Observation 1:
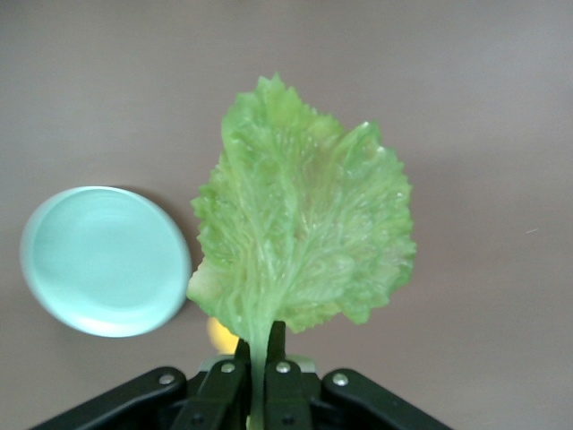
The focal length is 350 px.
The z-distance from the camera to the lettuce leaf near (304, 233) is 0.136 metres.
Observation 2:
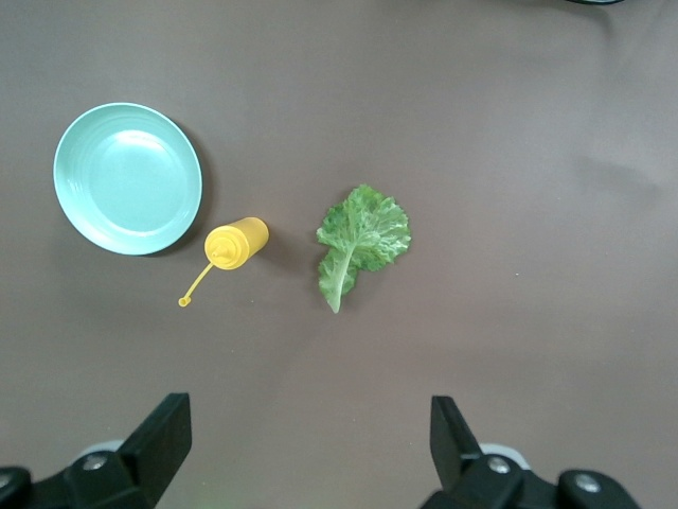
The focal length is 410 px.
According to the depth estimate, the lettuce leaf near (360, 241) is 0.556 metres from the camera.
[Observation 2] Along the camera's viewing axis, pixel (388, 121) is 0.548 metres out.
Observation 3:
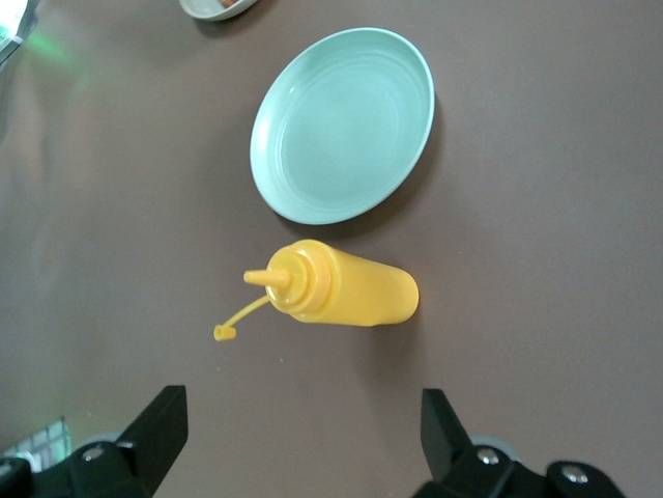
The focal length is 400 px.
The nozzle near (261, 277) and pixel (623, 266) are 0.241 metres apart.
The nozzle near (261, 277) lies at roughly 0.220 metres from the camera.
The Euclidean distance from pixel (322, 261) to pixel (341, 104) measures 0.255 metres.
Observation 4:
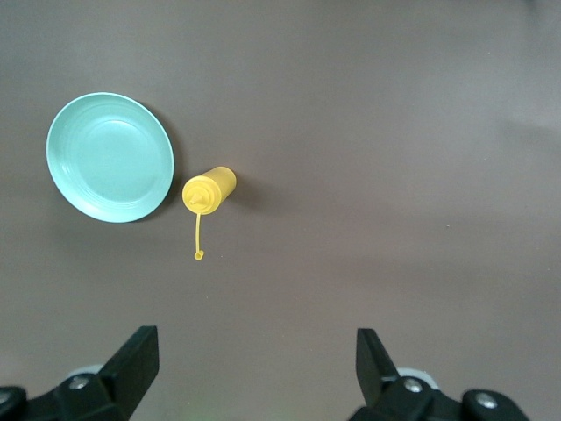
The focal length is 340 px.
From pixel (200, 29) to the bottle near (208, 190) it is 0.266 metres.
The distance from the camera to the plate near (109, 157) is 0.539 metres.
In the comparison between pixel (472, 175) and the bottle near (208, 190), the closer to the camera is the bottle near (208, 190).
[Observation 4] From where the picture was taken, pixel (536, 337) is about 0.600 metres away.
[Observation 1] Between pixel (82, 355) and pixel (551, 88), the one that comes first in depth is pixel (551, 88).
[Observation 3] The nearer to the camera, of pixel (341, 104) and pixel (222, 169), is pixel (341, 104).
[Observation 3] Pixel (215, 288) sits 0.450 metres from the camera.
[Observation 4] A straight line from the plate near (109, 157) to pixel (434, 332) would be 0.630 metres long.
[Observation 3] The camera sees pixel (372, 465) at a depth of 0.324 metres.
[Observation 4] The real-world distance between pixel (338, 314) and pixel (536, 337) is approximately 0.356 metres.
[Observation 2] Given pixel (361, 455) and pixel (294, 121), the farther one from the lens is pixel (361, 455).
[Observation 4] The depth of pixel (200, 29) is 0.497 metres.
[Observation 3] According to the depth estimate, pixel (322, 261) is 0.205 metres from the camera.
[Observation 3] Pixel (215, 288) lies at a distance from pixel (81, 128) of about 0.455 metres.
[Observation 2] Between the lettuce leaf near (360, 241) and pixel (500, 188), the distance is 0.206 metres.
